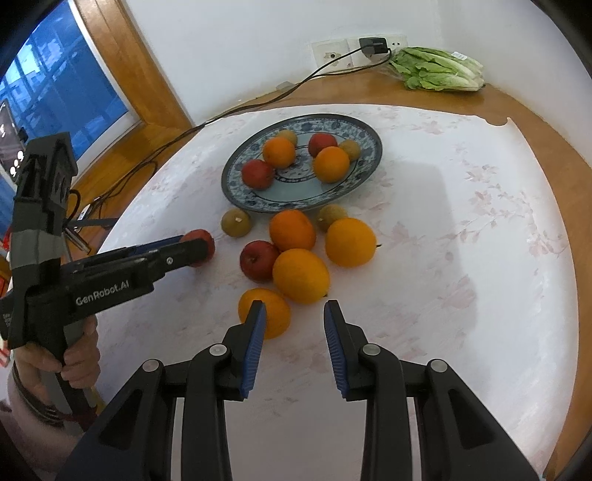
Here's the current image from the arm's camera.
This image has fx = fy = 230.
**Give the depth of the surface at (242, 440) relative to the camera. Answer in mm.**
Approximately 114 millimetres

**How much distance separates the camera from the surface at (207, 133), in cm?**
Approximately 38.6 centimetres

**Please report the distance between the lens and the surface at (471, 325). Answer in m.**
Approximately 0.112 metres

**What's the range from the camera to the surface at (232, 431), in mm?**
Approximately 119 millimetres

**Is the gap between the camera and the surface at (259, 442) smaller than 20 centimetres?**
Yes

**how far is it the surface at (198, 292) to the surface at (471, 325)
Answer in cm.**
Approximately 21.9 centimetres

